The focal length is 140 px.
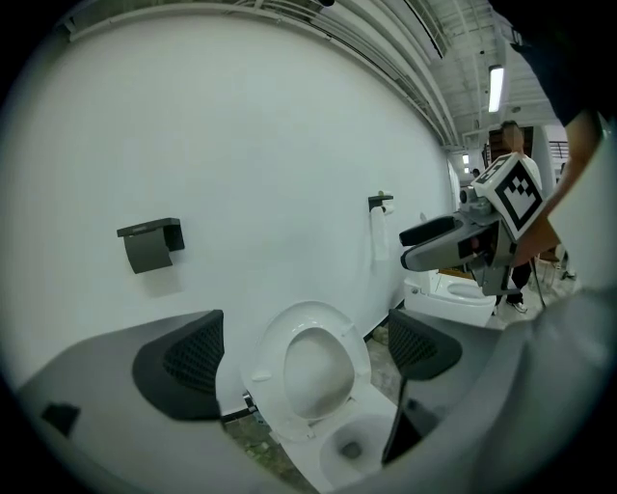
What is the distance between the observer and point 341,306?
80.7 cm

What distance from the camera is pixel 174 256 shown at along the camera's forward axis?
0.383m

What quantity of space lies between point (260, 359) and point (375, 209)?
90.8 cm

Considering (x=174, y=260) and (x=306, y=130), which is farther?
(x=306, y=130)

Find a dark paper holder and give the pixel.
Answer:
(149, 245)

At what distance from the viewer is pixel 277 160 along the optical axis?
1.779ft

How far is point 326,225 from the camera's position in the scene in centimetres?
70.1

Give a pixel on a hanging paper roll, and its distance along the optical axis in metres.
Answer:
[378,236], 0.864 metres

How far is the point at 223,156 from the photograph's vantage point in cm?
43.4

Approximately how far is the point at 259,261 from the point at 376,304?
3.092 feet

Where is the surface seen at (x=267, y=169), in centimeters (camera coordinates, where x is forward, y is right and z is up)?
(52.7, -16.3, 30.2)

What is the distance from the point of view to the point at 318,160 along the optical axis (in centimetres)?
64.8

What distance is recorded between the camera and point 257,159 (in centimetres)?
50.2

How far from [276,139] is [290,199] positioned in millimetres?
271

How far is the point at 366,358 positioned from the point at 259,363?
1.114 ft

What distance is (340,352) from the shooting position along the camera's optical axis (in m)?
0.391

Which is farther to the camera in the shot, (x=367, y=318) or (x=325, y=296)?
(x=367, y=318)

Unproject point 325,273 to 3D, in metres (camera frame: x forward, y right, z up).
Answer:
(0.718, 0.085, -0.143)

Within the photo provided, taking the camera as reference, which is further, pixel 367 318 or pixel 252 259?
pixel 367 318
